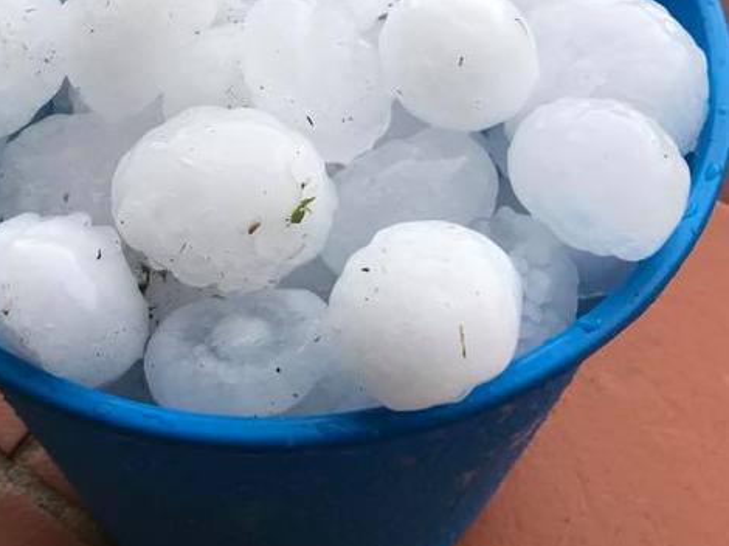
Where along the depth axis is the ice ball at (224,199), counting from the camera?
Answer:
21.8 inches.
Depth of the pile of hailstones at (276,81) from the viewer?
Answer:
23.6 inches.
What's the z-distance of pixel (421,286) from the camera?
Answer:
21.2 inches.
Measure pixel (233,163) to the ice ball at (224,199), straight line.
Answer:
0.4 inches.
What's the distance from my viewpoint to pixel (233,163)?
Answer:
21.9 inches.
